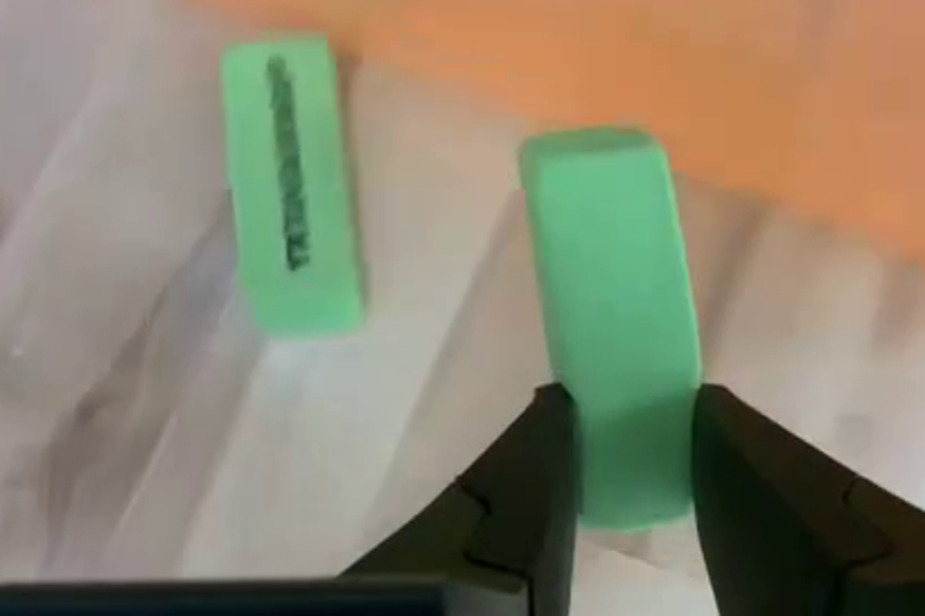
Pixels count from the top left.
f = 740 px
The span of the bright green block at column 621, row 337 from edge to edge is 22 millimeters.
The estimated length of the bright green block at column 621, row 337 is 59 millimeters.
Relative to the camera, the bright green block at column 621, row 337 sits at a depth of 107 millimeters.
